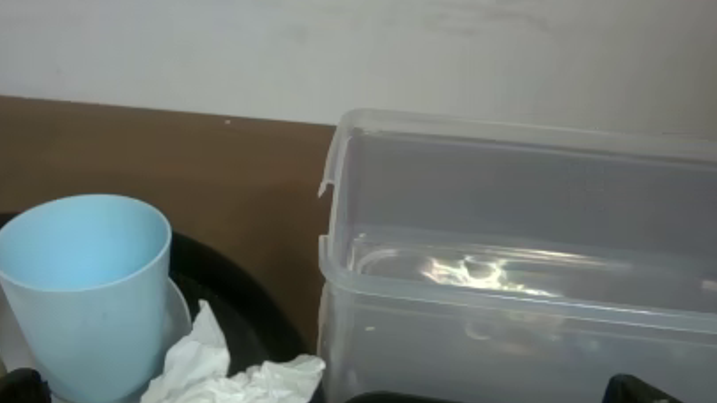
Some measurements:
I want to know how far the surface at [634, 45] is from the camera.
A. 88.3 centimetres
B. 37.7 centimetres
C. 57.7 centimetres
C
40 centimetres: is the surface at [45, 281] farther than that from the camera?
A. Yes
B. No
B
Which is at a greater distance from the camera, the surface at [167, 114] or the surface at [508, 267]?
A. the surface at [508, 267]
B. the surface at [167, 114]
B
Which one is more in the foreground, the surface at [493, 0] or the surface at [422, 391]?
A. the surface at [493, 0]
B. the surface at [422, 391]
B
